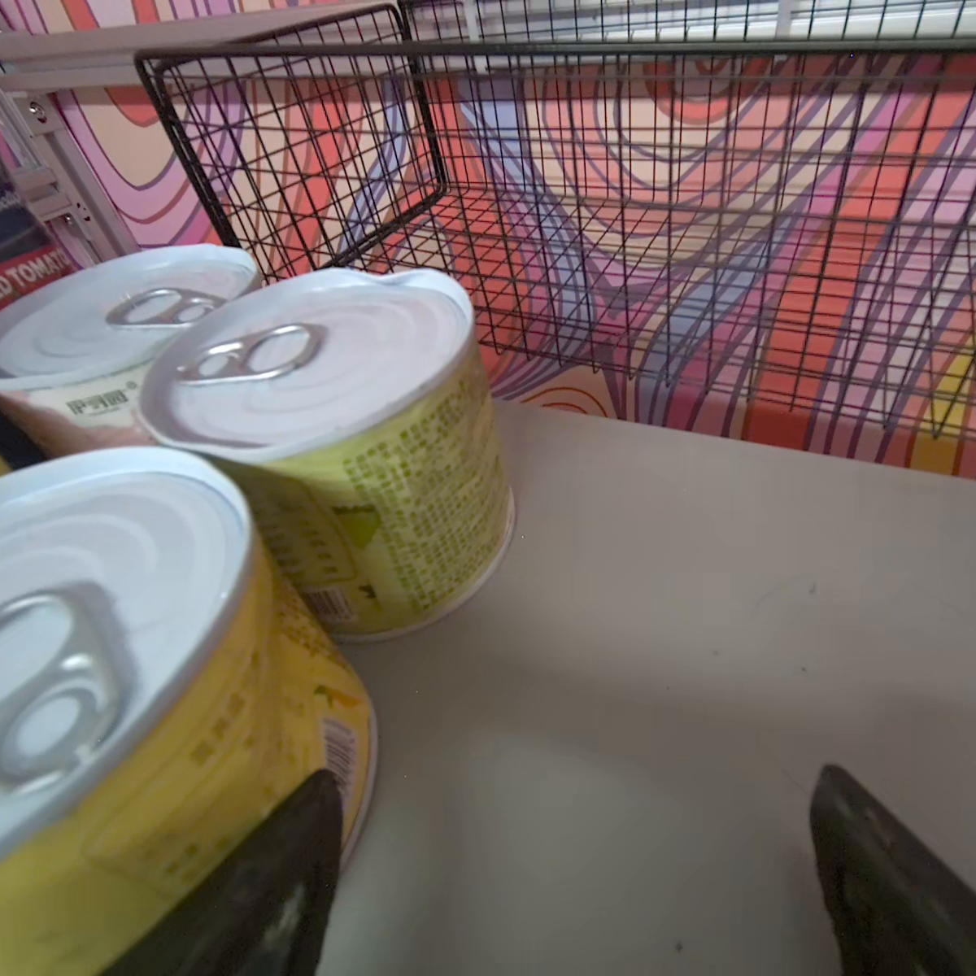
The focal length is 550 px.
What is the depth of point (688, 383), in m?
0.400
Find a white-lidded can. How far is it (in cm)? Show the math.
Location: (64, 354)
Opposite edges: (21, 427), (206, 244)
Apparent size = √((206 - 21)² + (427 - 244)²) = 260 px
Physical size ≈ 7.4 cm
Distance = focal length × physical size / apparent size = 550 × 7.4 / 260 = 15.7 cm
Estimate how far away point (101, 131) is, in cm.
47.9
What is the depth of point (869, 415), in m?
0.357
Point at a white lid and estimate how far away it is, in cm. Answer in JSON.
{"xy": [389, 327], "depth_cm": 13.1}
